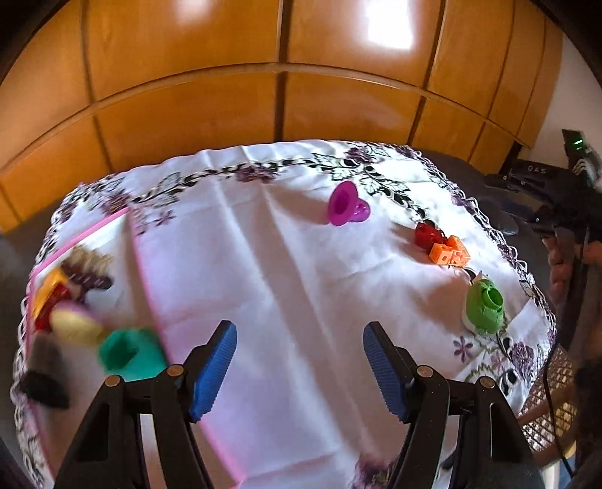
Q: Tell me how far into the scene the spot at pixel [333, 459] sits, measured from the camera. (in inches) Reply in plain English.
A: Looking through the camera, the spot at pixel [333, 459] is about 4.6 inches away.
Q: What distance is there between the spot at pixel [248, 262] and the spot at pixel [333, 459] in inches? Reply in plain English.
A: The vector from the spot at pixel [248, 262] to the spot at pixel [333, 459] has a length of 7.3 inches.
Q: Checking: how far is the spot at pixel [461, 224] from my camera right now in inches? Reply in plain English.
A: The range from the camera to the spot at pixel [461, 224] is 12.1 inches.
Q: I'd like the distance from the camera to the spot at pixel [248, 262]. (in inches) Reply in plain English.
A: From the lens, the spot at pixel [248, 262] is about 8.6 inches away.
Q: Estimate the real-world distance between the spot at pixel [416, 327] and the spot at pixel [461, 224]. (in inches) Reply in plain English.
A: Going straight from the spot at pixel [416, 327] to the spot at pixel [461, 224] covers 9.0 inches.
